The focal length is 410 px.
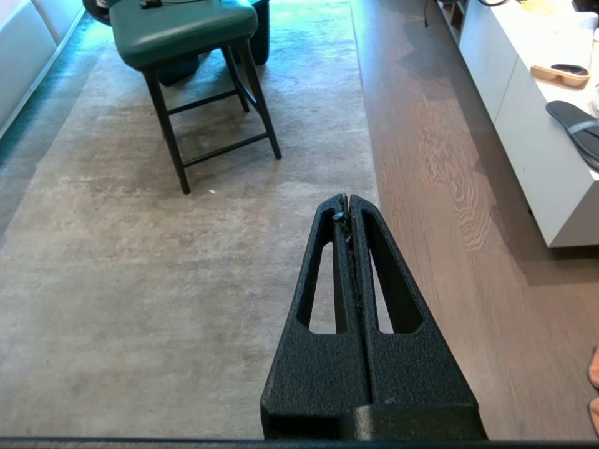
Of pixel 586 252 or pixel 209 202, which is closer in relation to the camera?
pixel 586 252

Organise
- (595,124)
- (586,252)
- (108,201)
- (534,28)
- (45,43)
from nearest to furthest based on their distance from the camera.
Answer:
(595,124)
(586,252)
(534,28)
(108,201)
(45,43)

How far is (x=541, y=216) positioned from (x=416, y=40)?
54.33 inches

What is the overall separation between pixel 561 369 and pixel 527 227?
0.494 meters

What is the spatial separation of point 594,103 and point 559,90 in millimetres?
103

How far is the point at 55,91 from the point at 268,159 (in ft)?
4.411

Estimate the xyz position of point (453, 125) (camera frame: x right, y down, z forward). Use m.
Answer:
(0.669, -0.430, 1.729)

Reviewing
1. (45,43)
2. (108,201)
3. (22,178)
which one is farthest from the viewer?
(45,43)

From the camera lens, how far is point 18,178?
176.8 cm

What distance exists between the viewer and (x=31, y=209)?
1643 millimetres

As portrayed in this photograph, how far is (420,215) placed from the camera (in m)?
1.441

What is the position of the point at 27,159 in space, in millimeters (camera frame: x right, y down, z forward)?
(-1234, -295, 1847)

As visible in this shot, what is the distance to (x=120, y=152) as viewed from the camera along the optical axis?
1.817 metres

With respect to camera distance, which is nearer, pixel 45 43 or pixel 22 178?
pixel 22 178

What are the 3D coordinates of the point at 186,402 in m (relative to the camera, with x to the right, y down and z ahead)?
(-0.318, 0.503, 1.128)

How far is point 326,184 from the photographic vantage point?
157.7 cm

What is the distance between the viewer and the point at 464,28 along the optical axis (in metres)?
1.862

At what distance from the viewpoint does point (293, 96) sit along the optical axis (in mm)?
1956

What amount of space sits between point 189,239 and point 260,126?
64.9 cm

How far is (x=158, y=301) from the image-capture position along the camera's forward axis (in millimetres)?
1329

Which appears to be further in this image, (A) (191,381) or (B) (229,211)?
(B) (229,211)

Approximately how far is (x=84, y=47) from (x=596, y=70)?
262.0cm

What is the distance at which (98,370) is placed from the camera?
3.960 ft
